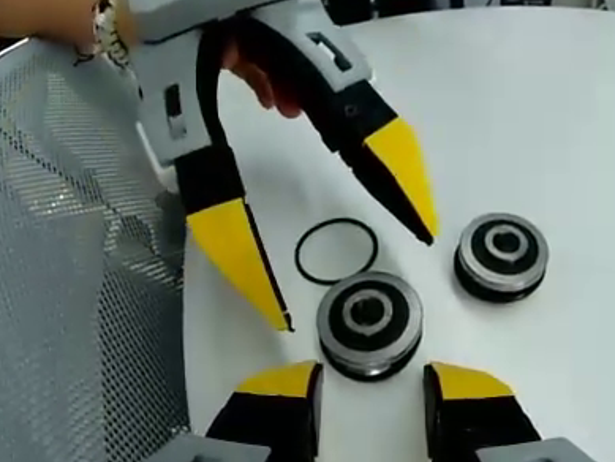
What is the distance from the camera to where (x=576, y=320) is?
109 mm

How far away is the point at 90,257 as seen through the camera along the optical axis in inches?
7.05

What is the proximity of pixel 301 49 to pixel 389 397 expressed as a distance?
0.468ft

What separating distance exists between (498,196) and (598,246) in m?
0.066

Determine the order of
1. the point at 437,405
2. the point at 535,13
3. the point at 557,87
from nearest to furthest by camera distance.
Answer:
the point at 437,405, the point at 557,87, the point at 535,13

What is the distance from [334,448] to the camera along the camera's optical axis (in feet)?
0.360

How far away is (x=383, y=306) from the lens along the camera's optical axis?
0.412 feet

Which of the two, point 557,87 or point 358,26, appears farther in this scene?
point 358,26

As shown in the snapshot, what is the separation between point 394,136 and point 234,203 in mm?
64

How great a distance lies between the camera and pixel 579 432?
0.259 feet

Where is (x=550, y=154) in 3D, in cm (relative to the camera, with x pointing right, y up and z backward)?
(16.4, 5.0, -17.9)

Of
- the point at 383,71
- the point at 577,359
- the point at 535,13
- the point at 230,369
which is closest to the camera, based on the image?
the point at 577,359

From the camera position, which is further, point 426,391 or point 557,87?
point 557,87

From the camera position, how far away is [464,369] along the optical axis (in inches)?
3.57

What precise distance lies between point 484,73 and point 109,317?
37.7cm

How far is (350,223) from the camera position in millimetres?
184

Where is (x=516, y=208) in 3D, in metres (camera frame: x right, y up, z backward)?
(0.115, 0.011, -0.159)

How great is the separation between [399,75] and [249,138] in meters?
0.166

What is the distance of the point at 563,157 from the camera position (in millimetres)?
173

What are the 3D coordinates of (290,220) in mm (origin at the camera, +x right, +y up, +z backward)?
(-10, 6, -197)

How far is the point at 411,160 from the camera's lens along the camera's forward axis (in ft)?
0.397

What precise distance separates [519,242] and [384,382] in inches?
3.23

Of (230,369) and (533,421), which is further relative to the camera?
(230,369)
